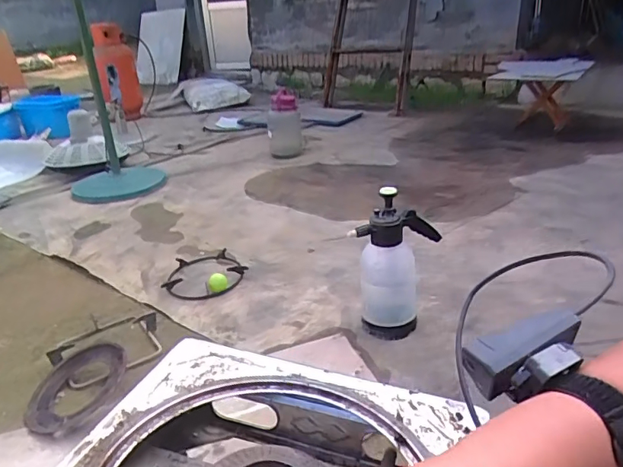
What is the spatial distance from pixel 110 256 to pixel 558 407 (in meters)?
1.558

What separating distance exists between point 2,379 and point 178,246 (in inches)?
26.33

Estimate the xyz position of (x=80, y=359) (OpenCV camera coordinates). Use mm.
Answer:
(-512, 279, 1102)

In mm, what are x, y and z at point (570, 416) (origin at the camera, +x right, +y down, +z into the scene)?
(134, 95, 257)

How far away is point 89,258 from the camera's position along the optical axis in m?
1.600

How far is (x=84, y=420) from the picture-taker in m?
0.955

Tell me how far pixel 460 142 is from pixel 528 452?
6.916ft

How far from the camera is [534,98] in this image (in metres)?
2.468

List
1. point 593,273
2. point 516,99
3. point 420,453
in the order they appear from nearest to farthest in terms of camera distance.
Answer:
point 420,453
point 593,273
point 516,99

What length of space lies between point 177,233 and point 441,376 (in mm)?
1078

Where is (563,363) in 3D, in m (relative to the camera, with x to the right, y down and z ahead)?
(0.143, 0.074, 0.282)

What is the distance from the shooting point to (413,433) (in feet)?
1.266

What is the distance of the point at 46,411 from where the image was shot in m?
1.015

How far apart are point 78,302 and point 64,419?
48.9cm

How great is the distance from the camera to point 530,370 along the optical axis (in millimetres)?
285

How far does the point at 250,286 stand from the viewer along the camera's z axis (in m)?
1.387

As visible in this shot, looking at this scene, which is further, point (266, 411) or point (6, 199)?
point (6, 199)

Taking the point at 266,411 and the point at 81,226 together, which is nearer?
the point at 266,411

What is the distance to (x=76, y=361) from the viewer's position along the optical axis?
1.100 meters

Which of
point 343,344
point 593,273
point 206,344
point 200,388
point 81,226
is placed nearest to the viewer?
point 200,388

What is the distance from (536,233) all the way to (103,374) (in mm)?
1156

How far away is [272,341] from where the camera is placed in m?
1.167

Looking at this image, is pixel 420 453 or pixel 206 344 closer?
pixel 420 453
